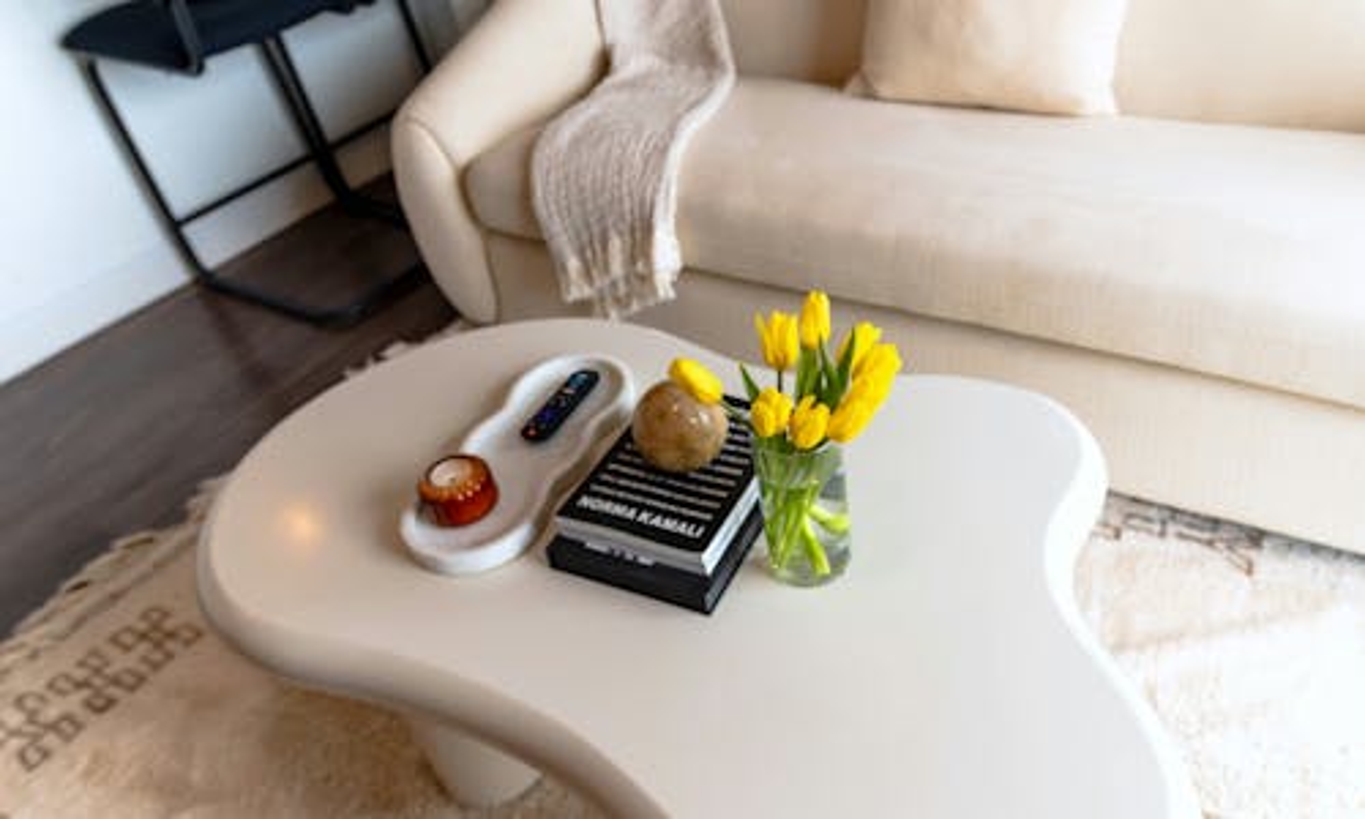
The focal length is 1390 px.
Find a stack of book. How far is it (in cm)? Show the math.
Pixel: (662, 522)
Endpoints: (550, 544), (760, 511)
Apparent span = √((760 − 550)² + (544 − 511)²) = 213 px
Real span ≈ 24.4 cm
Distance from the camera = focal length × real span / apparent span = 1390 × 24.4 / 213 = 159.2 cm
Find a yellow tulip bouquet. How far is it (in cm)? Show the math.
Pixel: (806, 429)
Endpoints: (801, 582), (812, 293)
Apparent span = √((812 − 801)² + (582 − 293)²) = 289 px
Real span ≈ 30.1 cm
Distance from the camera = focal length × real span / apparent span = 1390 × 30.1 / 289 = 144.8 cm
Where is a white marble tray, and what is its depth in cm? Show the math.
Pixel: (525, 465)
Endpoints: (432, 569), (618, 361)
Apparent span = √((618 − 432)² + (569 − 361)²) = 279 px
Real span ≈ 35.4 cm
Distance from the camera = focal length × real span / apparent span = 1390 × 35.4 / 279 = 176.4 cm
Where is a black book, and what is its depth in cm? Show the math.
Pixel: (659, 571)
Endpoints: (550, 563), (738, 569)
Apparent span = √((738 − 550)² + (569 − 563)²) = 188 px
Real span ≈ 21.6 cm
Distance from the camera = focal length × real span / apparent span = 1390 × 21.6 / 188 = 159.7 cm
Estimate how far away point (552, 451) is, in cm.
179.4
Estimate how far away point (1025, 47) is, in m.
2.397
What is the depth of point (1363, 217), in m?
1.983
